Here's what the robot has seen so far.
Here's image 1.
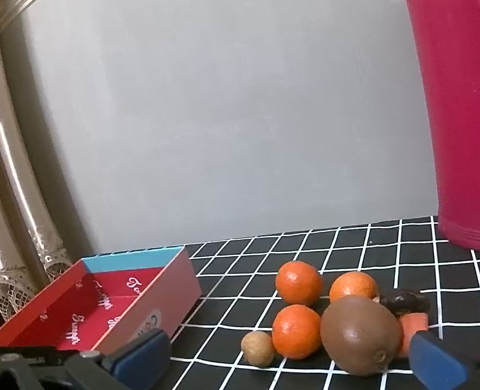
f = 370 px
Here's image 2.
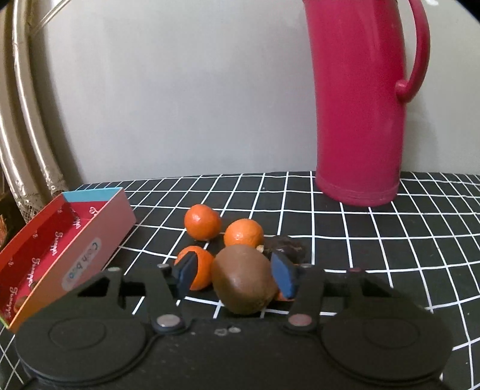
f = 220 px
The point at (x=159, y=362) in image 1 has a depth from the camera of 5 inches.
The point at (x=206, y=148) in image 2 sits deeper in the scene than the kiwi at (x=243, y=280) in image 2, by 10 inches.
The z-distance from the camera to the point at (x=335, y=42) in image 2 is 7 inches.
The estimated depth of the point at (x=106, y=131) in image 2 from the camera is 18 inches.
